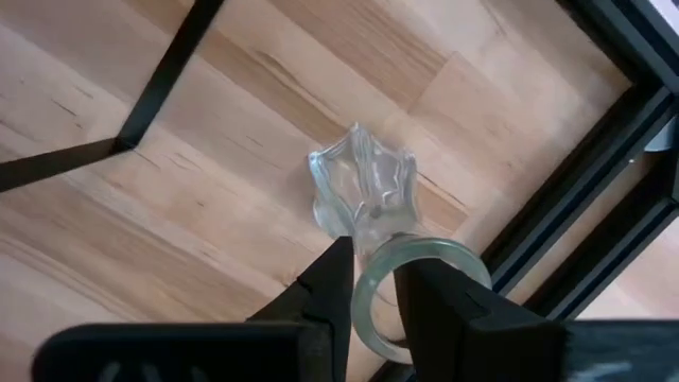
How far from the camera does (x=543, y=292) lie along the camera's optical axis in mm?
237

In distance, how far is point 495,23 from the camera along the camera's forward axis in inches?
7.46

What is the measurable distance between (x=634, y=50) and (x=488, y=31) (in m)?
0.079

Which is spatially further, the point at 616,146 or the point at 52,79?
the point at 616,146

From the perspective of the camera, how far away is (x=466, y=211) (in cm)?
22.2

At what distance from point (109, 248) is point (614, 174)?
305mm

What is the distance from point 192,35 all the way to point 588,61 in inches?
8.79

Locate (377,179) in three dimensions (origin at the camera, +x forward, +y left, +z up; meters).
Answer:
(0.204, -0.018, 0.006)

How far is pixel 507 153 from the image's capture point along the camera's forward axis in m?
0.212

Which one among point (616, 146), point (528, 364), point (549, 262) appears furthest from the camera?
point (549, 262)

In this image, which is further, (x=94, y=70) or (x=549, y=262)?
(x=549, y=262)

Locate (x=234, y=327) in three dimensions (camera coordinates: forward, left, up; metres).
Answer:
(0.035, 0.012, -0.014)

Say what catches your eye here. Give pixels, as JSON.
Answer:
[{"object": "slender clear vase", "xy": [361, 191]}]

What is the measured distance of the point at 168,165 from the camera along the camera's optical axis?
0.639 ft

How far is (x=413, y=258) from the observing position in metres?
0.089

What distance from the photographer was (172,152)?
0.633ft

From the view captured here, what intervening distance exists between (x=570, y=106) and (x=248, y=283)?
22.9 cm

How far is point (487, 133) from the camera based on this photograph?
0.679ft
